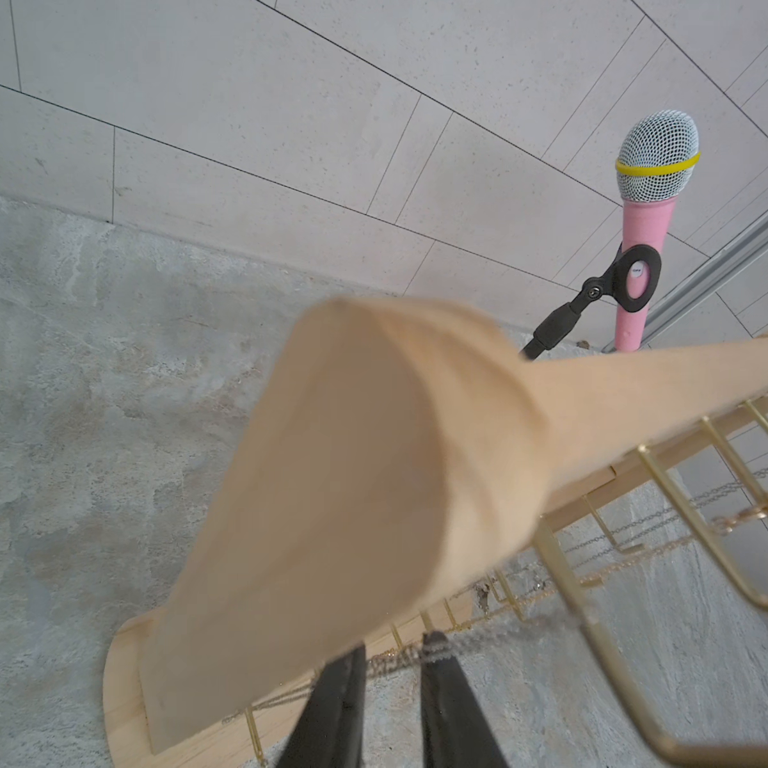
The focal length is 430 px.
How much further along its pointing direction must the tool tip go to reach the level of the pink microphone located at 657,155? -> 265mm
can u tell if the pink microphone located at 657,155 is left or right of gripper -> right
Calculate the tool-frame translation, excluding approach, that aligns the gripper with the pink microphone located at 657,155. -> right: 177mm; up: 96mm
